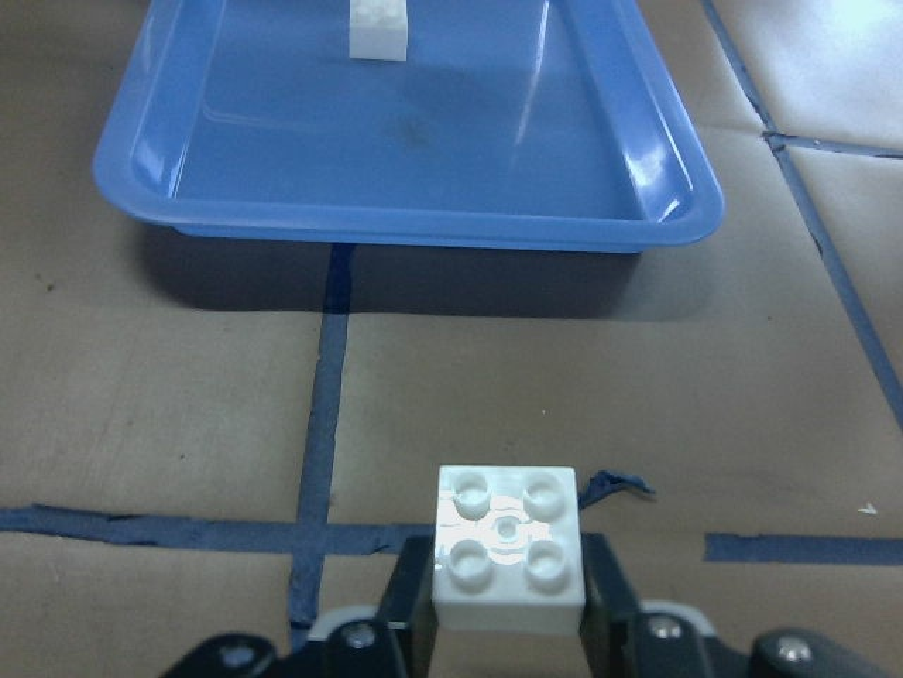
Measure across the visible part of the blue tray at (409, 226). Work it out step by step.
Real span ≈ 26.5 cm
Opposite edges: (106, 126), (692, 126)
Span in pixels = 692 - 106 = 586 px
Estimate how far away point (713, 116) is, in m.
0.389
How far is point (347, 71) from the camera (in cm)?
36.3
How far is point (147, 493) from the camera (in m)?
0.210
